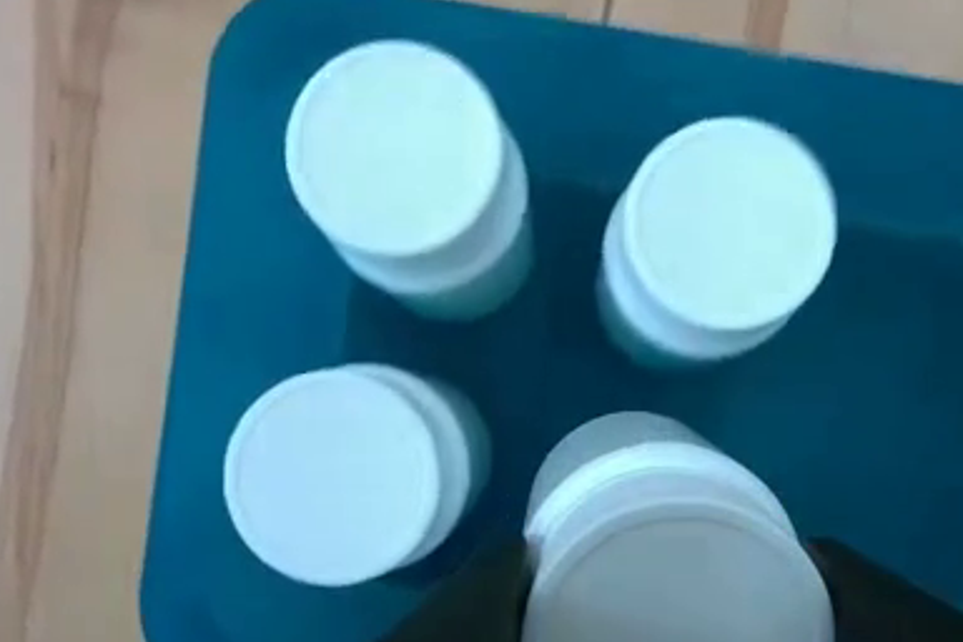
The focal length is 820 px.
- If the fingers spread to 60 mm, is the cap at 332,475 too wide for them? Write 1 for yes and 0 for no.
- 0
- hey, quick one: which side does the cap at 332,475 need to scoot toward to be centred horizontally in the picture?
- Right.
